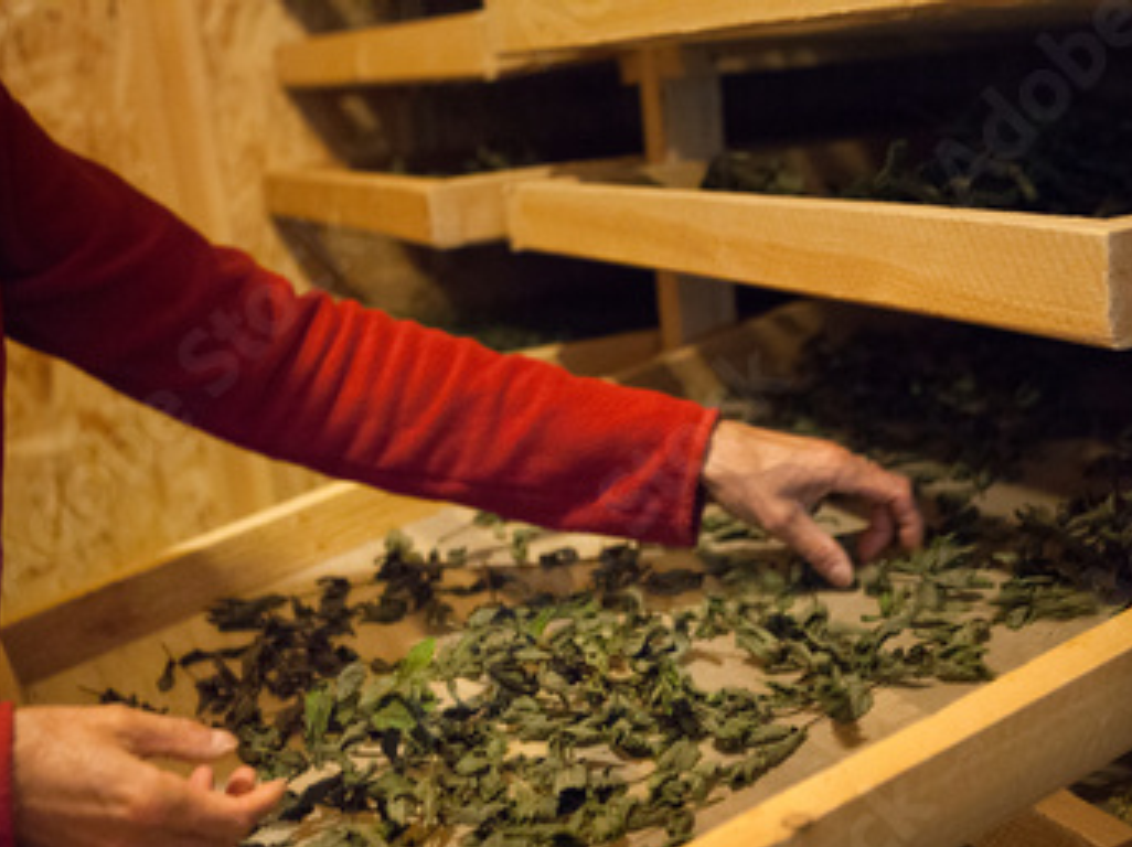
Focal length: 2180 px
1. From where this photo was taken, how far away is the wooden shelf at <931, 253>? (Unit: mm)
approx. 1496mm
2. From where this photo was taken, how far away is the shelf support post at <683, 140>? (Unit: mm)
approx. 2067mm
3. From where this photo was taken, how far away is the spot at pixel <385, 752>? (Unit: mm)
approx. 1517mm
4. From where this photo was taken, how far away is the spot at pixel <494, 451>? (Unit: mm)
approx. 1660mm
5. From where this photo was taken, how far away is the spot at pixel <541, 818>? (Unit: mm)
approx. 1409mm
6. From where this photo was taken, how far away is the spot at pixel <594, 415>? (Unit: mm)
approx. 1638mm
